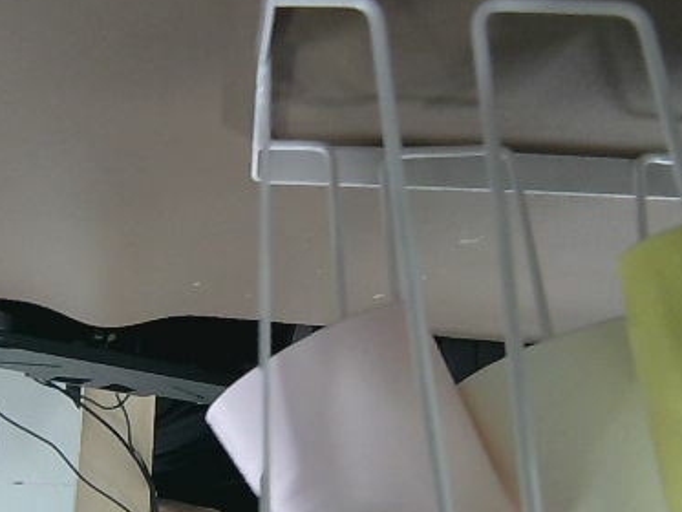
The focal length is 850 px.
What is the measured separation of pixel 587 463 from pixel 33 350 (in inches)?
15.54

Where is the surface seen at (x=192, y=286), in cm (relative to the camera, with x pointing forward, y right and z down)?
(47.5, -8.4, 1.7)

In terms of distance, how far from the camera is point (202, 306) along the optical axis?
1.698 ft

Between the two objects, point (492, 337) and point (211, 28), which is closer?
point (211, 28)

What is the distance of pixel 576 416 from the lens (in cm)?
24.3

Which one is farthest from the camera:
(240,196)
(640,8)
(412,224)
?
(412,224)

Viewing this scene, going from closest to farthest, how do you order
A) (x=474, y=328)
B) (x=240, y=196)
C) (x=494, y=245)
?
1. (x=240, y=196)
2. (x=494, y=245)
3. (x=474, y=328)

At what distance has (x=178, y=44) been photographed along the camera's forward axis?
0.248 meters

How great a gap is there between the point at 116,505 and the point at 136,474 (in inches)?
1.86

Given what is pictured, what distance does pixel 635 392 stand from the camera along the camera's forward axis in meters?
0.241

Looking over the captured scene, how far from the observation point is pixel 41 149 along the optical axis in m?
0.310

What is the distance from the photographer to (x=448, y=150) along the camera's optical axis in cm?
30.7

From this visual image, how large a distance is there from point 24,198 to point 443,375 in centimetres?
20.0

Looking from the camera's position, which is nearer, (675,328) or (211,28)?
(675,328)

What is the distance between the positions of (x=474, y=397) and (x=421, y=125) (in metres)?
0.094

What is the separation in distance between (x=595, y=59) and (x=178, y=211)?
18.5 cm

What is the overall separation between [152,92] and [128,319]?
27.7 cm

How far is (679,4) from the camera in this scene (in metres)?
0.234

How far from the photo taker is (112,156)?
0.316 metres

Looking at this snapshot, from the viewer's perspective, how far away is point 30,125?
0.291 meters

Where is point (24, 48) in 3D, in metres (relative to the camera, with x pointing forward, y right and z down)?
(0.248, -0.093, -0.061)

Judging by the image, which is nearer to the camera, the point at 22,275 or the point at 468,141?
the point at 468,141

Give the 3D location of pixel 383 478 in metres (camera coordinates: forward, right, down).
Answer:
(0.226, 0.011, 0.059)
